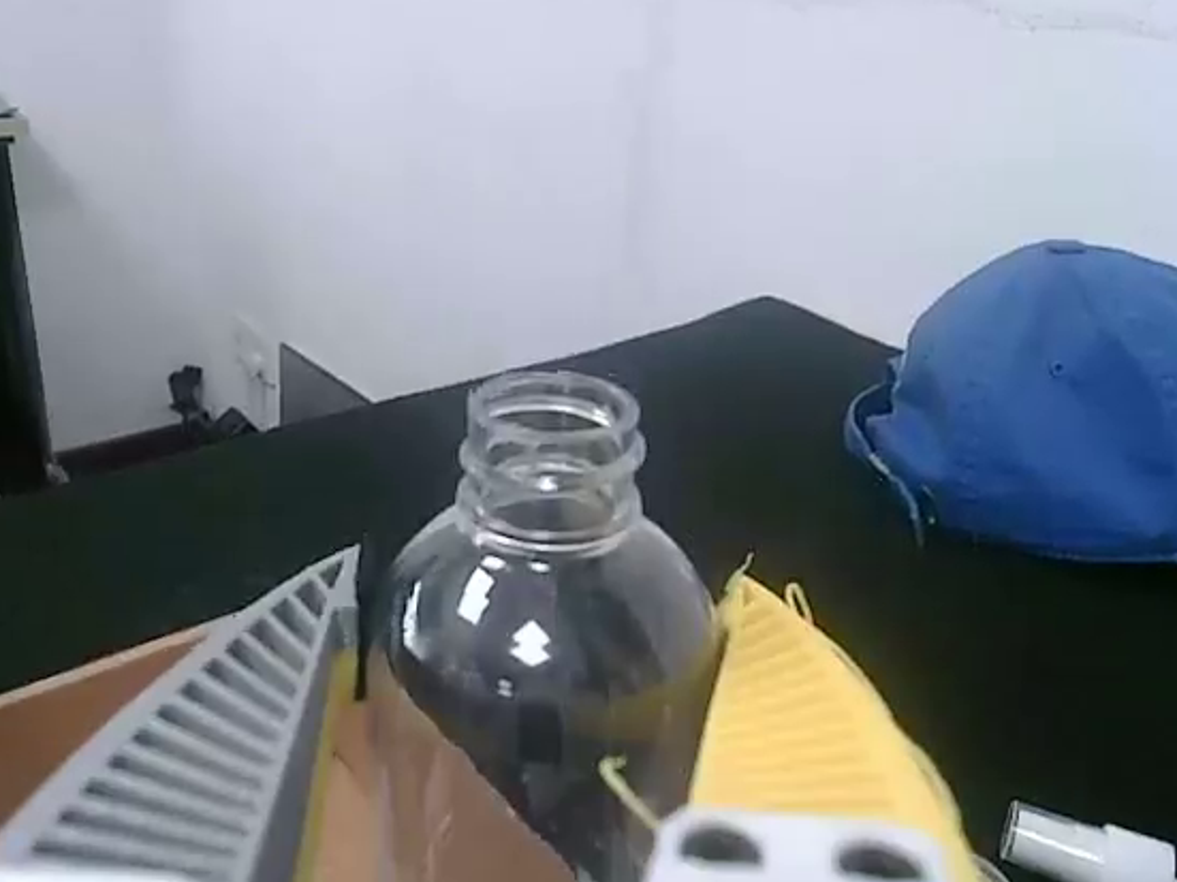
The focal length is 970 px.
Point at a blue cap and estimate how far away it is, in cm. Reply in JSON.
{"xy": [1047, 404], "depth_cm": 40.3}
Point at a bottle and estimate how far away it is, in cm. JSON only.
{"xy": [547, 626], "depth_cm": 10.6}
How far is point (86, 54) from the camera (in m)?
1.39
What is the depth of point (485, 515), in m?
0.11
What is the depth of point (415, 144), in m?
1.02
